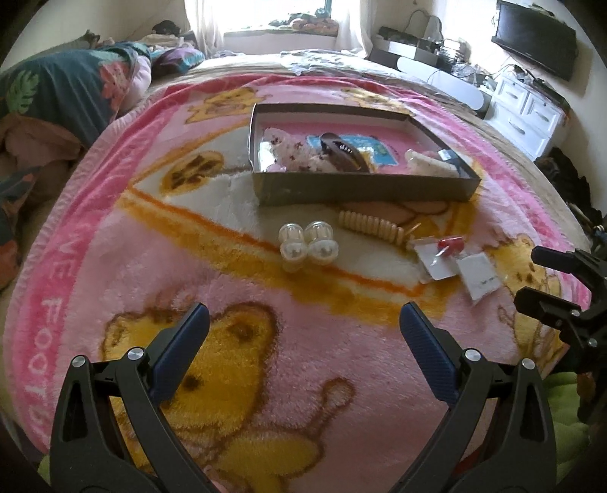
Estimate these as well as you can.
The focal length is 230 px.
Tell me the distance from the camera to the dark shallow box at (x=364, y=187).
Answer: 9.0 inches
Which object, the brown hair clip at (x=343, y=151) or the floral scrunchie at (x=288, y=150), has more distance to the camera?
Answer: The brown hair clip
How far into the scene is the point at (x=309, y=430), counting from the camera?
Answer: 4.2 inches
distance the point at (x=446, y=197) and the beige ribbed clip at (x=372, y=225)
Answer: 5.6 inches
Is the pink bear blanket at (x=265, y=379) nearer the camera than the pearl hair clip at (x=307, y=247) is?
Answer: Yep
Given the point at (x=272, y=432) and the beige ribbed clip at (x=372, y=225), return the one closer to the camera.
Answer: The point at (x=272, y=432)
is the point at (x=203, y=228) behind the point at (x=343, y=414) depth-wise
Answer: Yep
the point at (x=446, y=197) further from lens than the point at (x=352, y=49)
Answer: Nope
